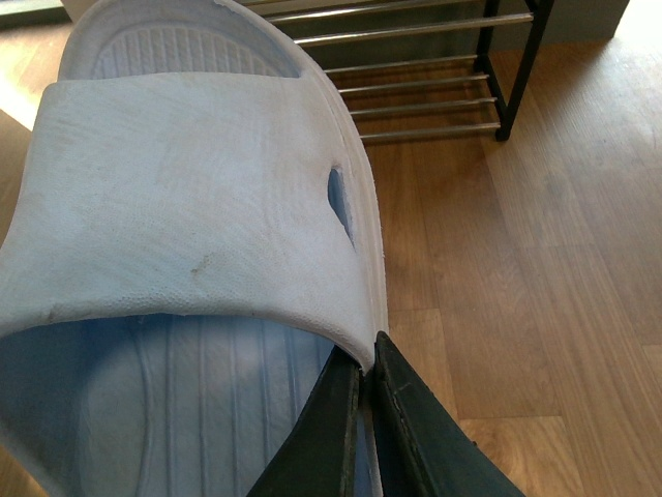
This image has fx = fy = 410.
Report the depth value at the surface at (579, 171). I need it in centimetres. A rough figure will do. 61 cm
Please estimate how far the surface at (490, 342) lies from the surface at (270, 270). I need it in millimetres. 472 mm
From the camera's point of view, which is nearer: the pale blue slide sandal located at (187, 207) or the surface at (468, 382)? the pale blue slide sandal located at (187, 207)
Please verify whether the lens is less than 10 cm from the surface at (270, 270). yes
